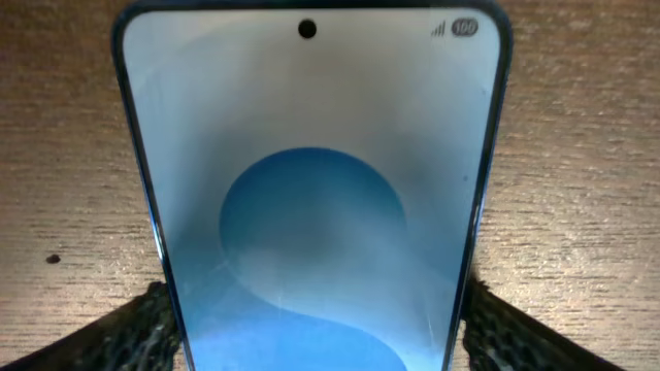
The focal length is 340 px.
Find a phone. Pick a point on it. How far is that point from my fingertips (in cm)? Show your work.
Where the fingertips would meet: pixel (327, 304), depth ≈ 9.5 cm
Phone: pixel (312, 106), depth ≈ 7.0 cm
Forward = object depth - fingertip depth = 7.0 - 9.5 = -2.5 cm
Right of the fingertips ≈ -0.3 cm
Down from the fingertips ≈ -5.0 cm
Total distance = sqrt(forward^2 + right^2 + down^2) = sqrt((-2.5)^2 + (-0.3)^2 + (-5.0)^2) = 5.6 cm
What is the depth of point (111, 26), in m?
0.070
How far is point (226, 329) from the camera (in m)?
0.091
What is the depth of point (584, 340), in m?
0.103
